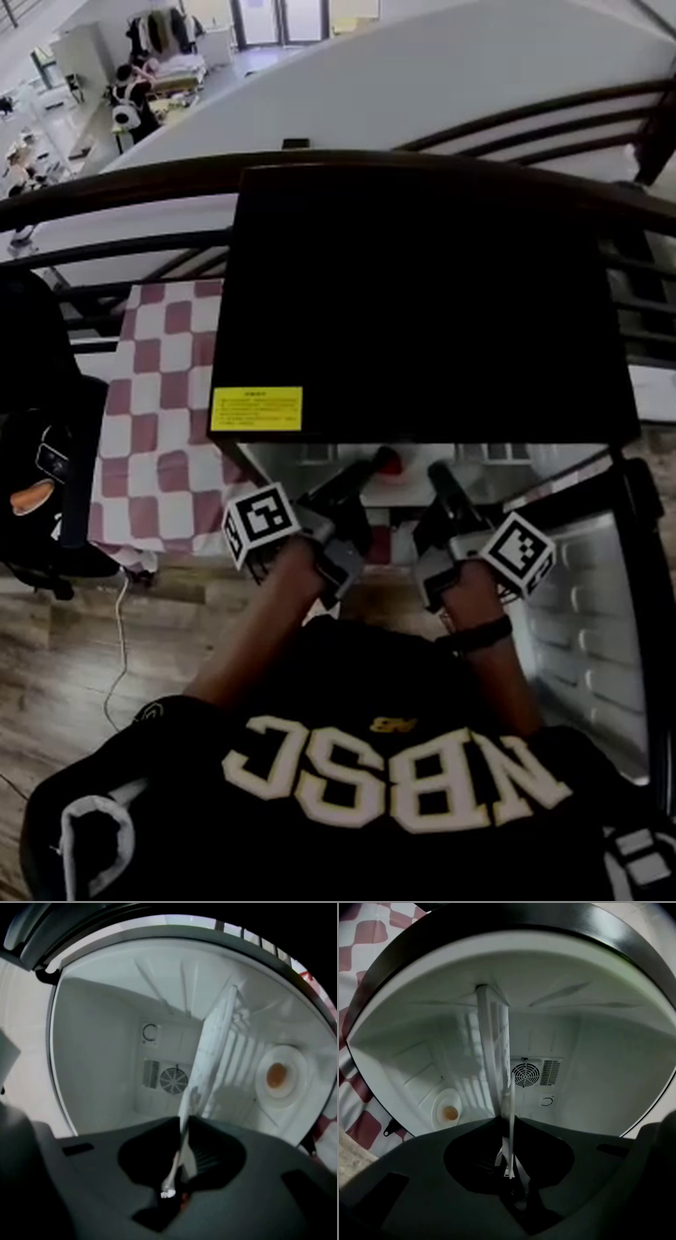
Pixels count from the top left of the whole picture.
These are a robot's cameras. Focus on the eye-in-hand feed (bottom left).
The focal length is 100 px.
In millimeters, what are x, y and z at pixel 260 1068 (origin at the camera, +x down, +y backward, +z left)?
(-7, -204, -249)

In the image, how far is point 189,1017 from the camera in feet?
0.654

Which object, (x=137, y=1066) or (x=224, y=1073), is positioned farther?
(x=137, y=1066)

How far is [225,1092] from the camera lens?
0.884 feet

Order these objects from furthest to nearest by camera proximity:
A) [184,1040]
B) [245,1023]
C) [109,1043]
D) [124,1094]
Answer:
[124,1094] → [184,1040] → [109,1043] → [245,1023]

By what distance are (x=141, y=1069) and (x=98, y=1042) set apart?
5.98 inches

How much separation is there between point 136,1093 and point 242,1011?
0.340m

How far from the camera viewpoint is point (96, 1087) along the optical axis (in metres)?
0.176

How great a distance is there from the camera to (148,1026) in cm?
25.3

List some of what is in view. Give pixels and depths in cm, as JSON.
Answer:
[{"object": "ribbed shelf", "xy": [242, 1058], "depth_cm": 23.0}]

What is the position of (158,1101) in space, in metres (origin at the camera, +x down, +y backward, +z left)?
(0.097, -0.317, 0.034)

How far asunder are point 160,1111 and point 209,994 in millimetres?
336

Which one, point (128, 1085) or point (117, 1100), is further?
point (128, 1085)

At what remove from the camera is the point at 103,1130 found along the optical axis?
20.7cm

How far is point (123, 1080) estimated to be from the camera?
267mm

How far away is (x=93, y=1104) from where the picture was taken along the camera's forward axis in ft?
0.564

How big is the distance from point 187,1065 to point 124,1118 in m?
0.263

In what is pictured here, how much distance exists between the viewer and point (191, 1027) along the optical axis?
234mm
